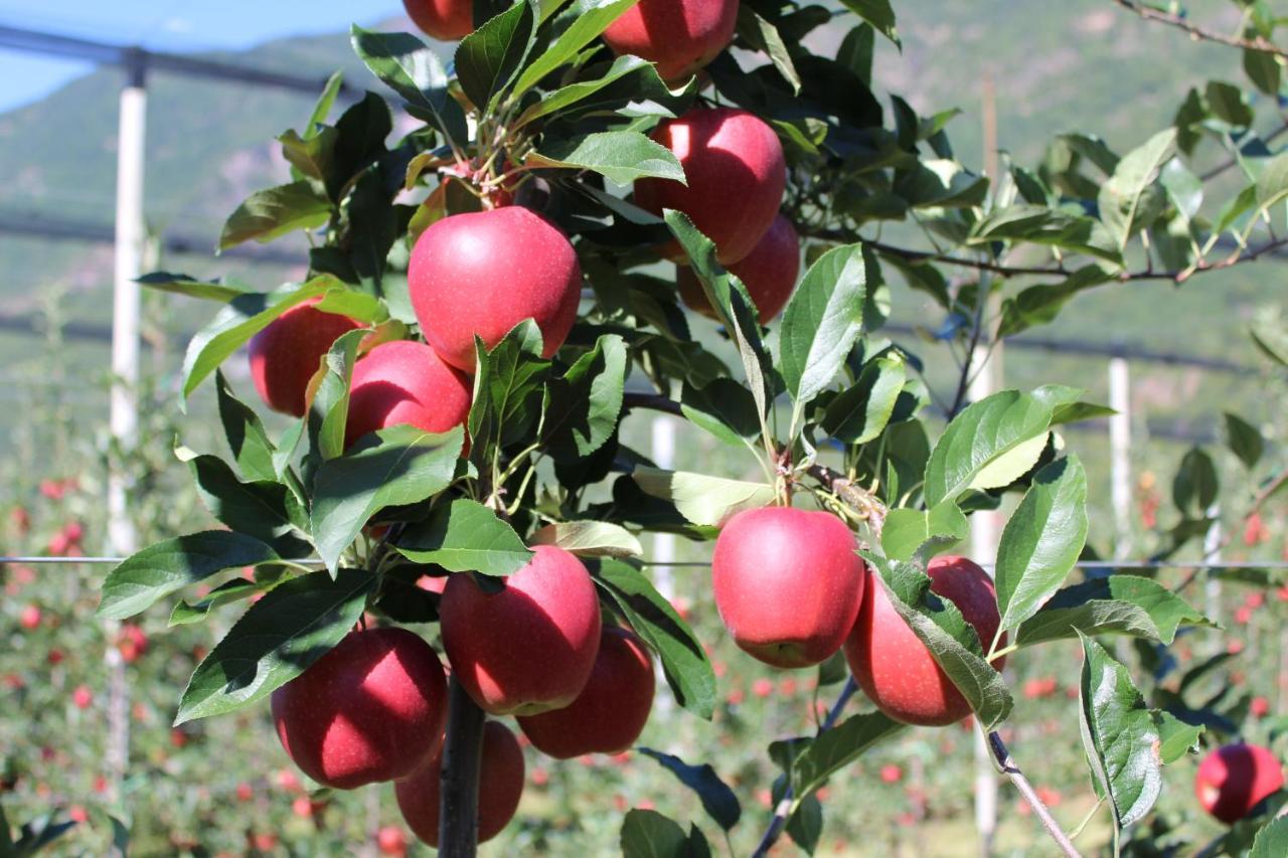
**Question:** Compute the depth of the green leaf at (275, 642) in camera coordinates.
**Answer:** ~80.8 centimeters

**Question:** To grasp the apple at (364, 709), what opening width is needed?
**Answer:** ~7.8 centimeters

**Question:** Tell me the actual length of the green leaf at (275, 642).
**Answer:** ~10.3 centimeters

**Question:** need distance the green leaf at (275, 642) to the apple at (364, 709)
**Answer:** ~5.7 centimeters

